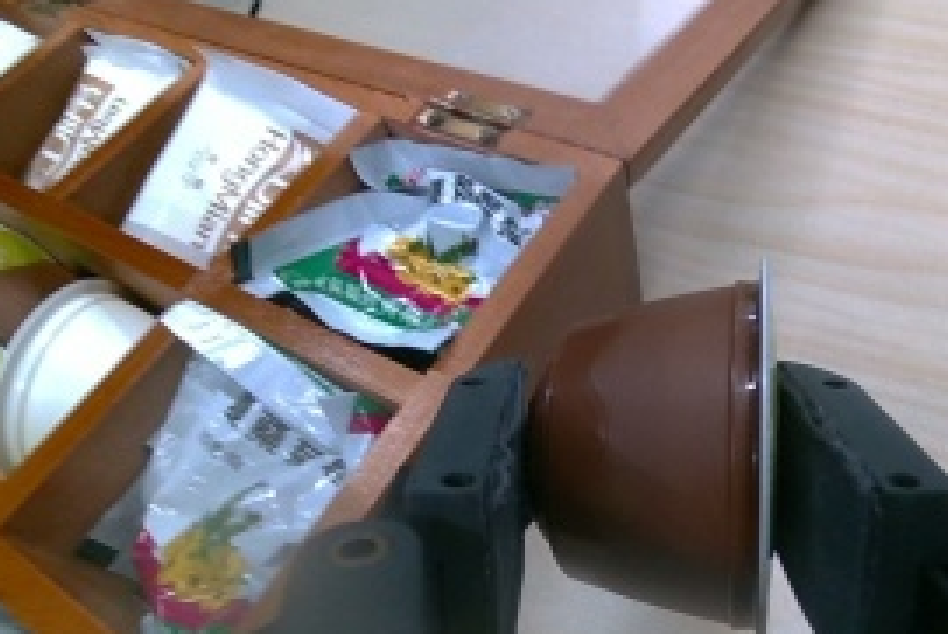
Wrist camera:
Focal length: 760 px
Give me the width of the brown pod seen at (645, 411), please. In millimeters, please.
27
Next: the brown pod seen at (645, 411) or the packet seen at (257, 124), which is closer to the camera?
brown pod
